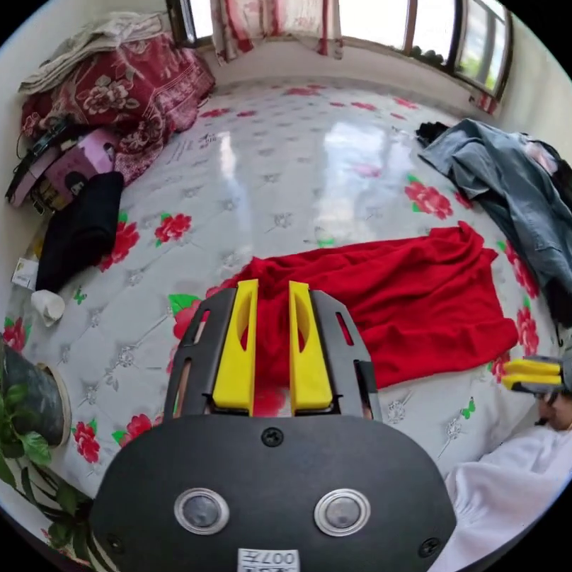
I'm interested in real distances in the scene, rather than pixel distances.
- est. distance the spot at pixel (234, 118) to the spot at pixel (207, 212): 24.3 inches
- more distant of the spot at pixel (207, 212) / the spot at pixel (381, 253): the spot at pixel (207, 212)
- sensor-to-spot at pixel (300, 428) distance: 1.9 inches
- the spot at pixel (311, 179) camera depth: 16.7 inches
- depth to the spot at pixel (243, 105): 29.0 inches
